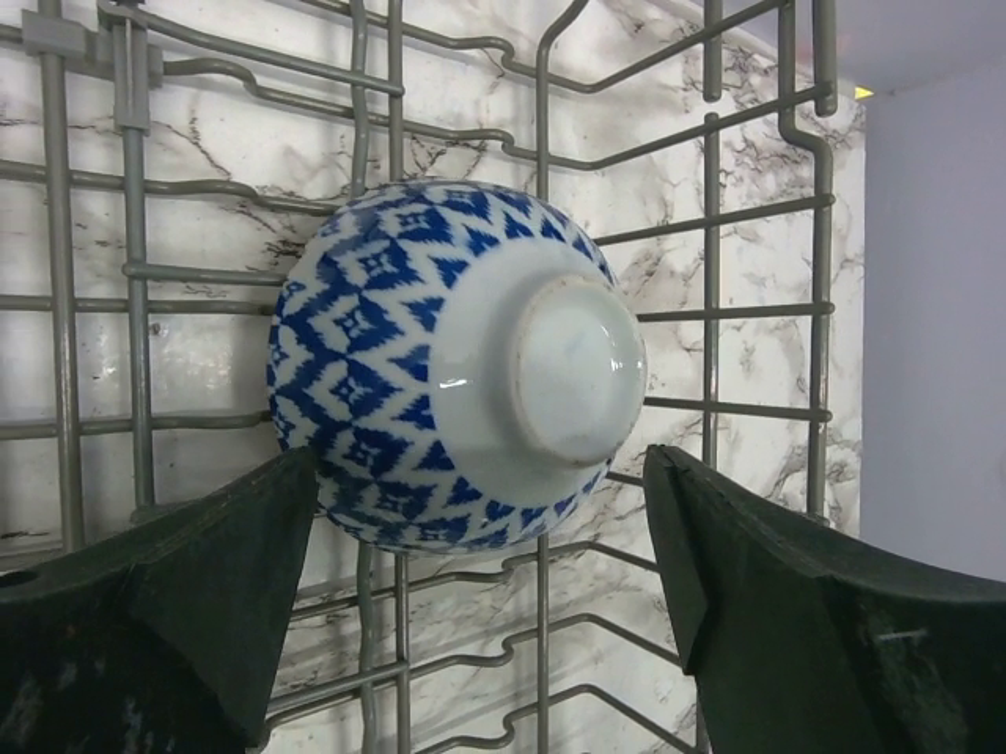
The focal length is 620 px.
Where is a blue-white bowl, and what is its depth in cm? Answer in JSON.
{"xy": [456, 362], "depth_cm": 12.8}
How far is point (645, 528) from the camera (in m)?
0.280
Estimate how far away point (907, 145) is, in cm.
42.1
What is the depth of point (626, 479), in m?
0.262
